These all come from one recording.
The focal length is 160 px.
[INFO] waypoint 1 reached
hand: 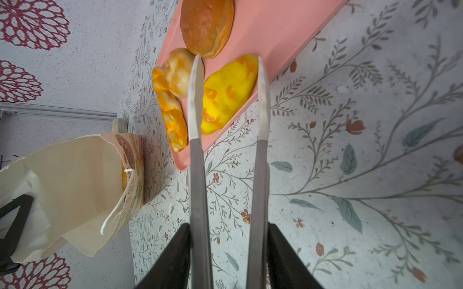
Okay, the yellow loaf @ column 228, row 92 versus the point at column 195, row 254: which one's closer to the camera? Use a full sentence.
In the depth comparison of the yellow loaf @ column 228, row 92 and the point at column 195, row 254, the closer one is the point at column 195, row 254.
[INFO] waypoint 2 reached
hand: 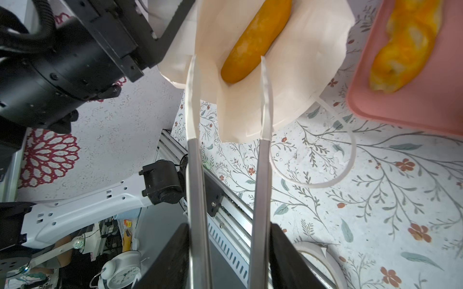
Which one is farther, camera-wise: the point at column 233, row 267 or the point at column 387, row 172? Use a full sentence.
Between the point at column 233, row 267 and the point at column 387, row 172, the object deeper in the scene is the point at column 233, row 267.
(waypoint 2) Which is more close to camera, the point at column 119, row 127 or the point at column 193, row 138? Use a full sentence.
Checking the point at column 119, row 127 against the point at column 193, row 138, the one with less depth is the point at column 193, row 138.
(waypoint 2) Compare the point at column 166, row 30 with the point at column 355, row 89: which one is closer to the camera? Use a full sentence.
Checking the point at column 166, row 30 against the point at column 355, row 89, the one with less depth is the point at column 166, row 30.
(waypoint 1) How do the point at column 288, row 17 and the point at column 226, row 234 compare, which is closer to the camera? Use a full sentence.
Of the point at column 226, row 234 and the point at column 288, row 17, the one nearer the lens is the point at column 288, row 17.
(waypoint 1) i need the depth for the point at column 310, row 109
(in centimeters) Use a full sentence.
The camera sees the point at column 310, row 109 at a depth of 15.7 centimeters.
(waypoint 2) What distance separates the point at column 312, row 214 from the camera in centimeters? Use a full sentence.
In camera coordinates, the point at column 312, row 214 has a depth of 26.7 centimeters.
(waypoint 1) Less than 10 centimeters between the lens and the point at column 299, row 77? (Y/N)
N
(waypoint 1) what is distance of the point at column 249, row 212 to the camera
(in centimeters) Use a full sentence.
The point at column 249, row 212 is at a depth of 21.0 centimeters.
